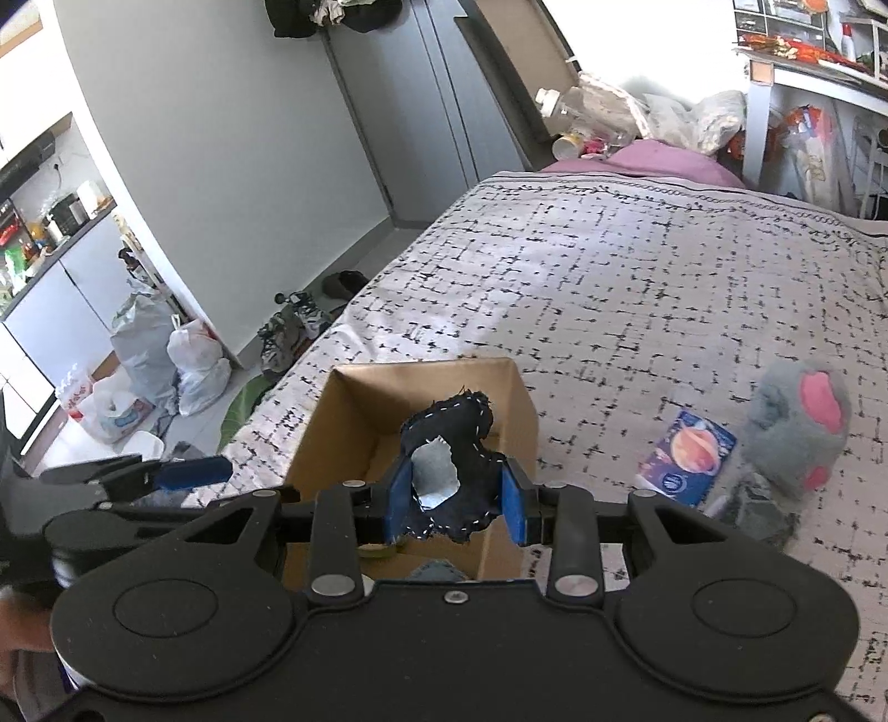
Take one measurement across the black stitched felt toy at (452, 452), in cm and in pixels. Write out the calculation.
Actual size ≈ 5.1 cm
Endpoints: (449, 399), (458, 541)
Size in the image = sqrt((458 - 449)^2 + (541 - 399)^2) = 142 px
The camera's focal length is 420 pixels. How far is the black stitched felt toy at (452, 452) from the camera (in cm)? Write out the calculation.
Distance = focal length * actual size / size in the image = 420 * 5.1 / 142 = 15.1 cm
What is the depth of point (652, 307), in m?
0.401
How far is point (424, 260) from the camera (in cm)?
58.1
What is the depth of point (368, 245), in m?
1.668
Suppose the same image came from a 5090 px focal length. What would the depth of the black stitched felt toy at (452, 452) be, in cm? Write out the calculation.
Distance = focal length * actual size / size in the image = 5090 * 5.1 / 142 = 182.8 cm
